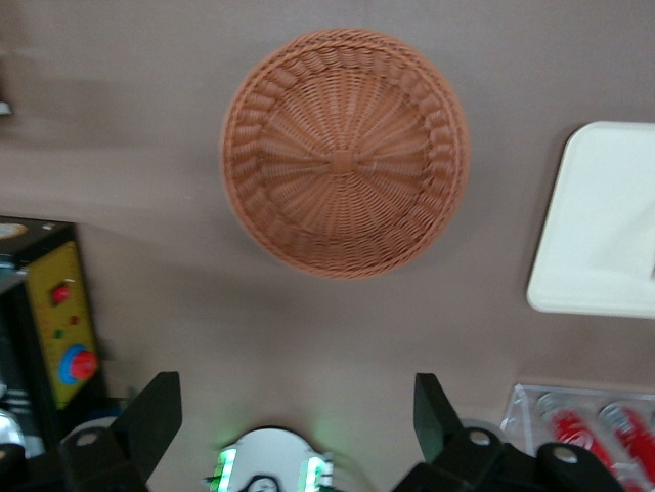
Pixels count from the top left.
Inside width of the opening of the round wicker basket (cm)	27.4 centimetres
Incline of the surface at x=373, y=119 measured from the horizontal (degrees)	3 degrees
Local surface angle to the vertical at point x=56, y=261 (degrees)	3 degrees
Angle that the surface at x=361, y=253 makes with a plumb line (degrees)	38 degrees
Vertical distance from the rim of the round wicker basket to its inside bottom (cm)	4.3 centimetres
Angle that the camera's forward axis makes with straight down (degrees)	23 degrees
